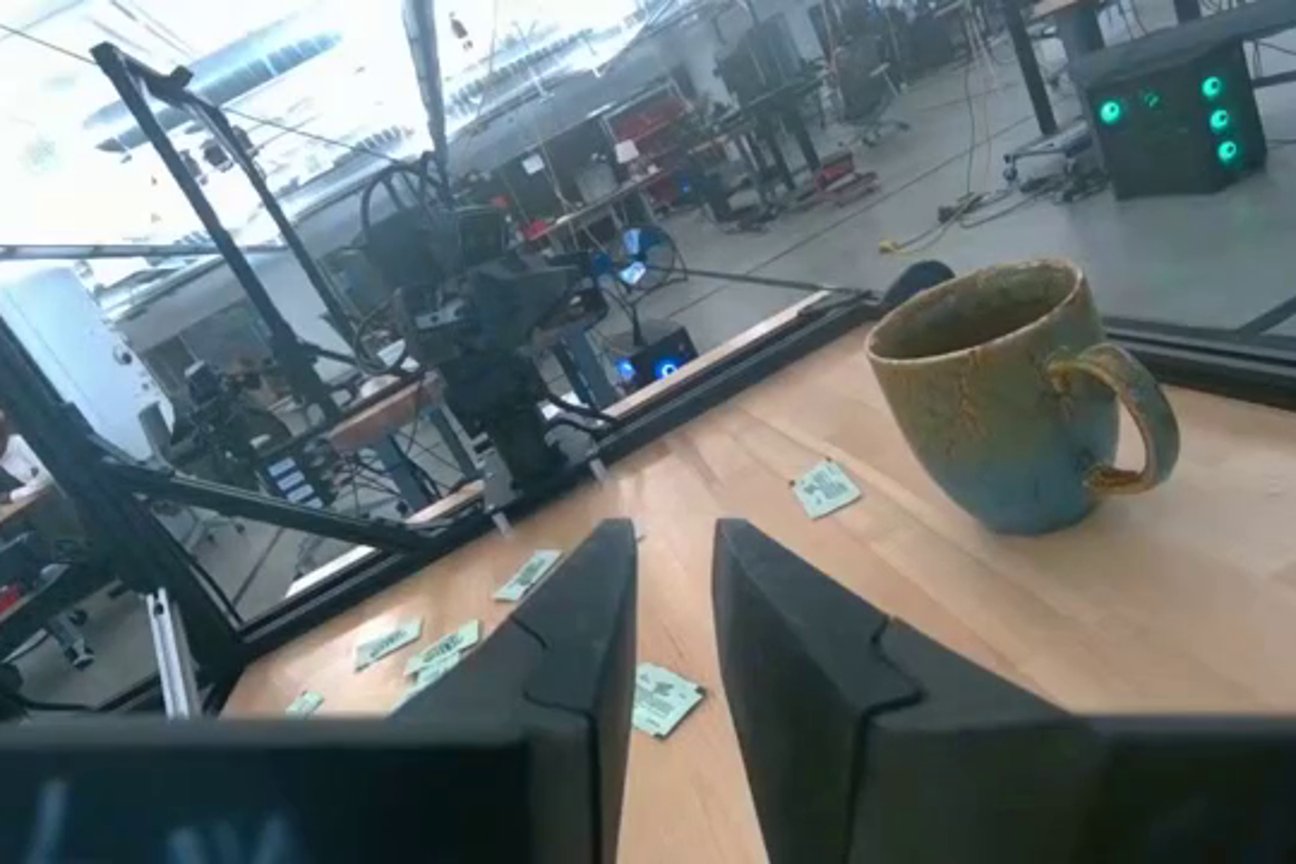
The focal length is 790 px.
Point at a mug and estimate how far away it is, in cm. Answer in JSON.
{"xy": [1009, 382], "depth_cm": 33.5}
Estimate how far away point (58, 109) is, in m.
2.785
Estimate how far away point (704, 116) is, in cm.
420.2
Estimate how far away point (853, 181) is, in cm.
432.5
